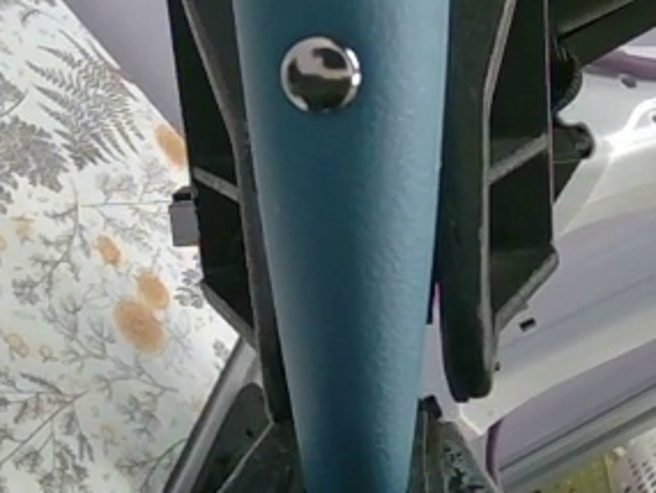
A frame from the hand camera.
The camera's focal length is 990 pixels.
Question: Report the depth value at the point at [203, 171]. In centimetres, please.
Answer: Roughly 19.6cm.

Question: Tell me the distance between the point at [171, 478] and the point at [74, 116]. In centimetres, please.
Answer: Roughly 27.6cm.

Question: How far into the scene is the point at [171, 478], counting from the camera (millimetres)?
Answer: Roughly 562mm.

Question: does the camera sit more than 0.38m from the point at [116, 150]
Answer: Yes.

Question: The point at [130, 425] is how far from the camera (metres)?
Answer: Roughly 0.560m.

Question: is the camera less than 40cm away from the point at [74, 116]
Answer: No.

